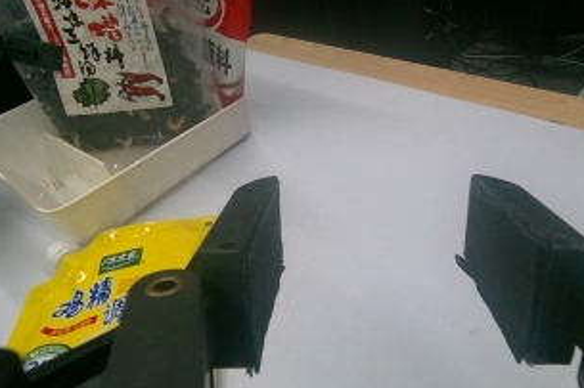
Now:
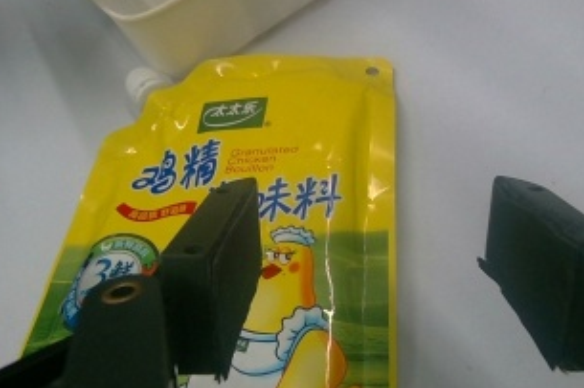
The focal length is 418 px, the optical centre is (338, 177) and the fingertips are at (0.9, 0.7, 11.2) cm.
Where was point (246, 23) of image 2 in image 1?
[129, 205]
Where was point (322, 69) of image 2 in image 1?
[177, 226]
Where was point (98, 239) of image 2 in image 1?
[29, 351]
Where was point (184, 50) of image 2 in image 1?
[88, 227]
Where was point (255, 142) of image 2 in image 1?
[135, 273]
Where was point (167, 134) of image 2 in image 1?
[76, 280]
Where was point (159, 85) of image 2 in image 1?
[71, 251]
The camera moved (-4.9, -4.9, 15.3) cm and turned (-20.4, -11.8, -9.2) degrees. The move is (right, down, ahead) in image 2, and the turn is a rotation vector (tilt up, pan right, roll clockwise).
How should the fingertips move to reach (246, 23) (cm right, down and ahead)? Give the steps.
Match in image 1: (129, 205)
Lens distortion: small, but there's too little parallax to triangulate reliably
Estimated depth ≈ 23.0 cm
Right of the camera = (x - centre x) × depth / focal length = (246 - 338) × 23.0 / 418 = -5.1 cm
Down from the camera = (y - centre y) × depth / focal length = (23 - 177) × 23.0 / 418 = -8.5 cm
From the fingertips = (right, down, depth) - fingertips = (-5.1, -8.5, 23.0) - (0.9, 0.7, 11.2) = (-6.0, -9.2, 11.8) cm
Would closing now pinch that exact spot? no
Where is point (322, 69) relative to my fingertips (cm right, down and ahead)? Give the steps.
Match in image 1: (177, 226)
Lens distortion: small
With the camera's turn undone = (177, 226) rotated by (20.4, 11.8, 9.2) degrees = (273, 57)
Shift in x = 273 - 322 = -49 px
Pixels from centre = 273 - 338 = -65 px
Depth = (focal length × move right - pixels from centre × move ahead) / shift = (418 × (-4.9) - (-65) × 15.3) / (-49) = (-2048.2 - (-994.5)) / (-49) = -1053.7 / (-49) = 21.5 cm
Right of the camera = (x - centre x) × depth / focal length = (322 - 338) × 21.5 / 418 = -0.8 cm
Down from the camera = (y - centre y) × depth / focal length = (69 - 177) × 21.5 / 418 = -5.6 cm
From the fingertips = (right, down, depth) - fingertips = (-0.8, -5.6, 21.5) - (0.9, 0.7, 11.2) = (-1.7, -6.3, 10.3) cm
Would closing now pinch that exact spot? no
